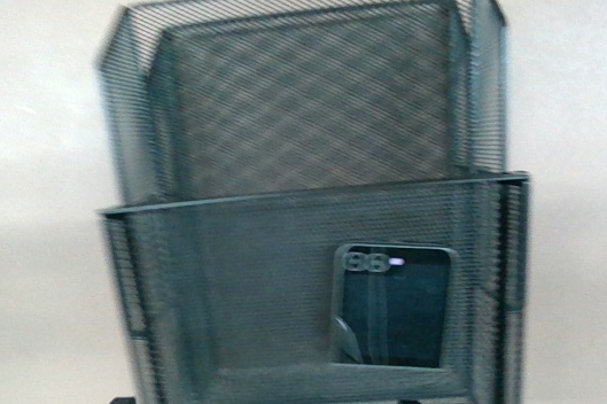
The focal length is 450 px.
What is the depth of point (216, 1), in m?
0.31
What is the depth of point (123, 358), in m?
0.45
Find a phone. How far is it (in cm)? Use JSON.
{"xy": [390, 287], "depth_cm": 28.7}
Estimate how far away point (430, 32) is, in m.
0.36
